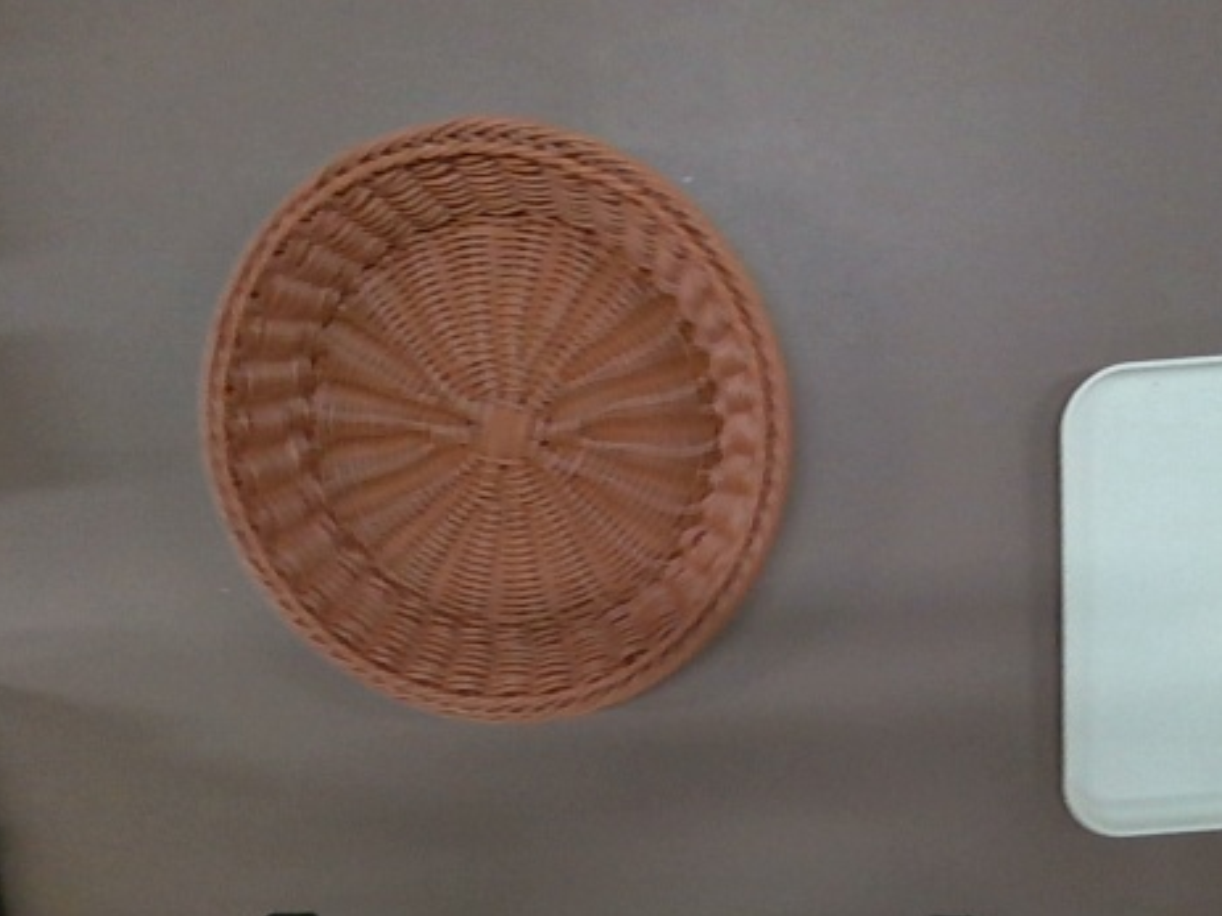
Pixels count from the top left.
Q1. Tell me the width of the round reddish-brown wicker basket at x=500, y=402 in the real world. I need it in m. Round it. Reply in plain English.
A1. The round reddish-brown wicker basket at x=500, y=402 is roughly 0.29 meters across.

